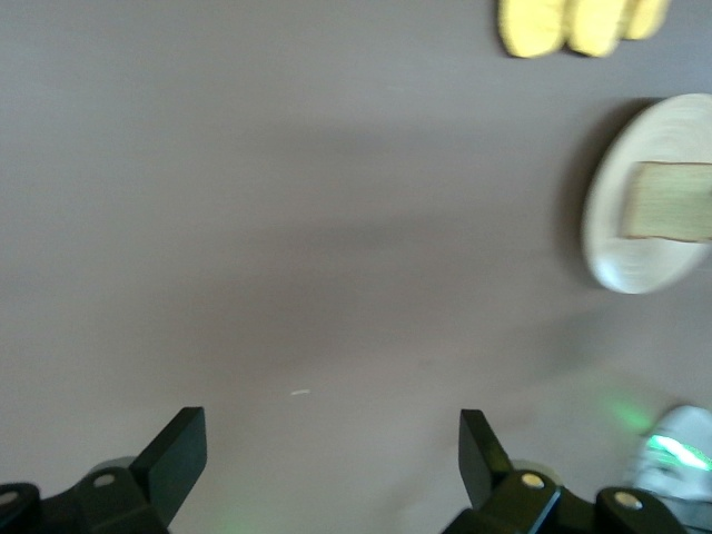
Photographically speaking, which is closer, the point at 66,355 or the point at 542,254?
the point at 66,355

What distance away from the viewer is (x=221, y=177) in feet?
1.440

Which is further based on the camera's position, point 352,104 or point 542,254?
point 542,254

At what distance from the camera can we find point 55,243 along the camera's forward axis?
40.4 centimetres

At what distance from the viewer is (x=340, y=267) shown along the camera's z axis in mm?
522

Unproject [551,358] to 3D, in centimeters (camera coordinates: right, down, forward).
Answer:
(32.2, 14.6, 72.1)

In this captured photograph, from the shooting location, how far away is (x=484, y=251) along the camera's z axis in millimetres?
595

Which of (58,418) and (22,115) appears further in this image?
(58,418)

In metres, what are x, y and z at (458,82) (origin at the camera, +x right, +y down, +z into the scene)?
(0.116, -0.220, 0.501)

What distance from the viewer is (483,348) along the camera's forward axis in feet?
2.147

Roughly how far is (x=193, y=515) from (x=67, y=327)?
12.02 inches

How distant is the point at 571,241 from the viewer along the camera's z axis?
25.60 inches

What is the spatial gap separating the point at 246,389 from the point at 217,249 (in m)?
0.183

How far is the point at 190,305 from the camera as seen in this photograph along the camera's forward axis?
1.544ft

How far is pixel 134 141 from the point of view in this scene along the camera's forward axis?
400 mm

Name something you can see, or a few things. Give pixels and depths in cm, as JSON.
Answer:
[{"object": "plate", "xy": [624, 249], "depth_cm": 66.6}]

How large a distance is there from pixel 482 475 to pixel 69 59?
1.449ft

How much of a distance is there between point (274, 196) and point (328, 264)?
104 mm
